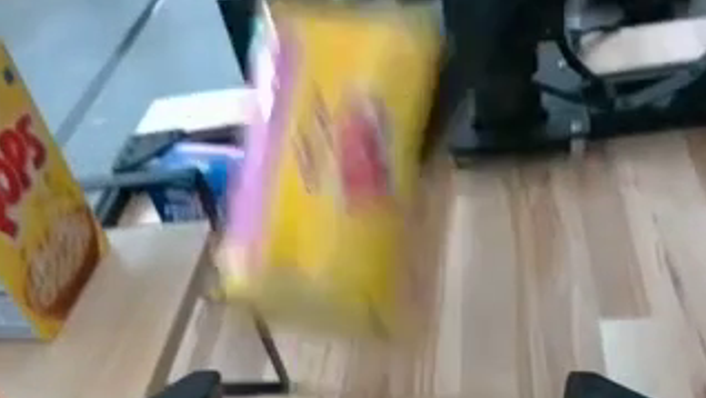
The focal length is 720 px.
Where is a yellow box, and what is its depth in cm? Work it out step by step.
Position in the image: (345, 56)
Edge pixels: (307, 323), (348, 6)
Size in the image = √((348 − 307)² + (323 − 6)²) = 320 px
True size ≈ 7.2 cm
Depth = focal length × true size / size in the image = 720 × 7.2 / 320 = 16.2 cm
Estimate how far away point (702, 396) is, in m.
0.407
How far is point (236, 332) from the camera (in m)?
0.535
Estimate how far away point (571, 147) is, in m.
0.595
